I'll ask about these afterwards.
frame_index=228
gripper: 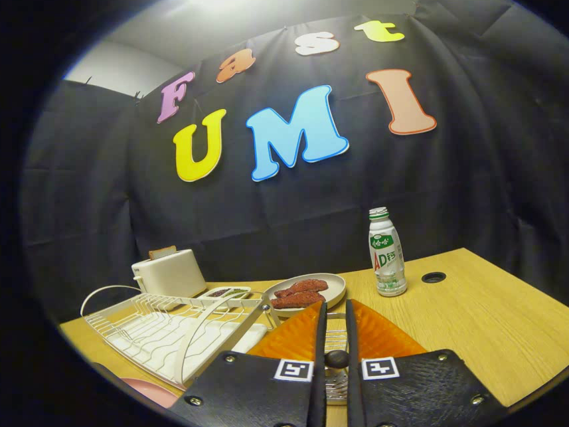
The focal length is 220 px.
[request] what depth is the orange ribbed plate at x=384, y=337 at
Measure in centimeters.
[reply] 8 cm.
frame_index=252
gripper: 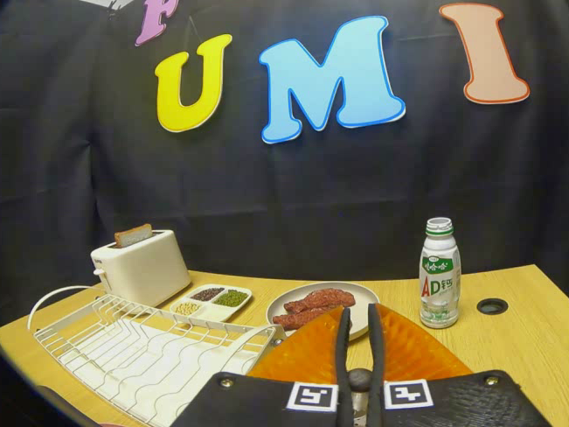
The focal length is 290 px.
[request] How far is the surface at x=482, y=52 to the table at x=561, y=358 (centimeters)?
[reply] 66 cm.
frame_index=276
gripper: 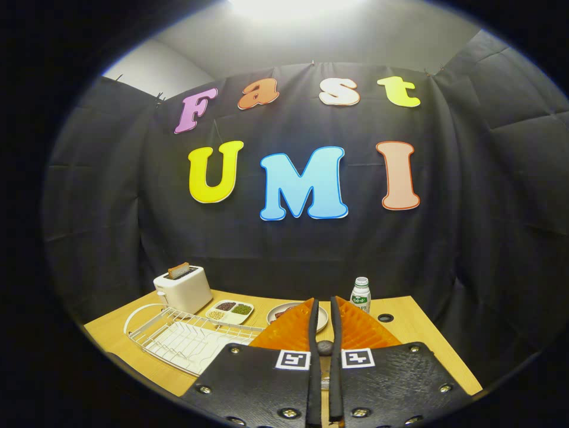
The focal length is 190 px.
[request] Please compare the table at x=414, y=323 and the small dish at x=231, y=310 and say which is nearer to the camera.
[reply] The table.
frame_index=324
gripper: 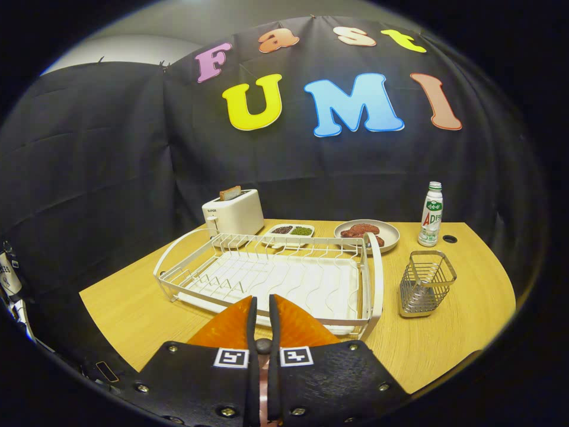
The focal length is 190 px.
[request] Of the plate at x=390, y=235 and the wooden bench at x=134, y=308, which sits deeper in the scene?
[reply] The plate.
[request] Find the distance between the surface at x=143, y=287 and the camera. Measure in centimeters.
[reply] 39 cm.
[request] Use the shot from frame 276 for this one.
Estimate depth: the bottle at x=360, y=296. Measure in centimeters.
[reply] 45 cm.
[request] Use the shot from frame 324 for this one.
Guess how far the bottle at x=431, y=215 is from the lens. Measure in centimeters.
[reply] 42 cm.
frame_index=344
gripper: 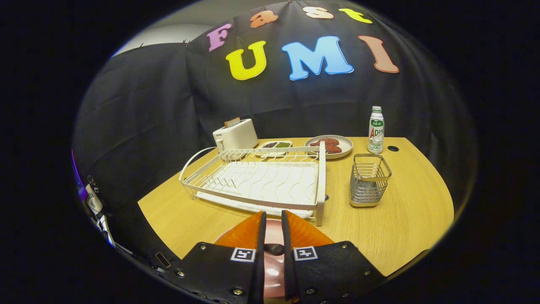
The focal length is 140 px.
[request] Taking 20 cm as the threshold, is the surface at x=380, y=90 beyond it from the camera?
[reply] Yep.
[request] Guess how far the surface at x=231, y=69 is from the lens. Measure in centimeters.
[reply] 71 cm.
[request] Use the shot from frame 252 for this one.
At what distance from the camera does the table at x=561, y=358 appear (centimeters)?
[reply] 18 cm.
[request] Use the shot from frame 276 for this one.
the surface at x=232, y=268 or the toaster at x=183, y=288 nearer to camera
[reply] The toaster at x=183, y=288.
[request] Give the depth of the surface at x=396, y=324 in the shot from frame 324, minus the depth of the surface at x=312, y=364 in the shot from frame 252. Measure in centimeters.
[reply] 13 cm.
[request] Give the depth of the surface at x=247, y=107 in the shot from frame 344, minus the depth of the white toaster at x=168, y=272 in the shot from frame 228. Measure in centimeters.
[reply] 26 cm.
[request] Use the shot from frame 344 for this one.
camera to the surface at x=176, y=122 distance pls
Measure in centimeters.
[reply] 81 cm.
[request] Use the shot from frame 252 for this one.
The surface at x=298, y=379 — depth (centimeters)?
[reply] 8 cm.
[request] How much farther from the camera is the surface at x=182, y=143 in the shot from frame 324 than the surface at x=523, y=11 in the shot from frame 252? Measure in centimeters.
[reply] 55 cm.
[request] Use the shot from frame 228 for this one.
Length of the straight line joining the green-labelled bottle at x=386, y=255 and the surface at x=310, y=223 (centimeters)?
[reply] 32 cm.
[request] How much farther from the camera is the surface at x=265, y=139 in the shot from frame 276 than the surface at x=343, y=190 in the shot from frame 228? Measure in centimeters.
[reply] 18 cm.
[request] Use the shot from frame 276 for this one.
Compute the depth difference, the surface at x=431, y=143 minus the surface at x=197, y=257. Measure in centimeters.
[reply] -28 cm.
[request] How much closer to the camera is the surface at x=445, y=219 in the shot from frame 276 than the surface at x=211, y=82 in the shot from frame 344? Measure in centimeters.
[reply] 21 cm.
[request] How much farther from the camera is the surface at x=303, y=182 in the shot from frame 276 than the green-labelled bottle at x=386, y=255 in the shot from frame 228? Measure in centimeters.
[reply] 36 cm.
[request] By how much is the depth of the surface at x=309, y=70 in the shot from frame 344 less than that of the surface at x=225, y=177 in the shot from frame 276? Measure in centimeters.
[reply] 26 cm.
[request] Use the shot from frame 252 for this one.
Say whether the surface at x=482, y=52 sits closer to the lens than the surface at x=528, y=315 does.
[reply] Nope.
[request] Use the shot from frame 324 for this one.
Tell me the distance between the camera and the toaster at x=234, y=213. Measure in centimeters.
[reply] 57 cm.
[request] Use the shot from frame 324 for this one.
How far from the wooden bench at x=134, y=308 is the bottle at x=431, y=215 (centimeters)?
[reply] 79 cm.
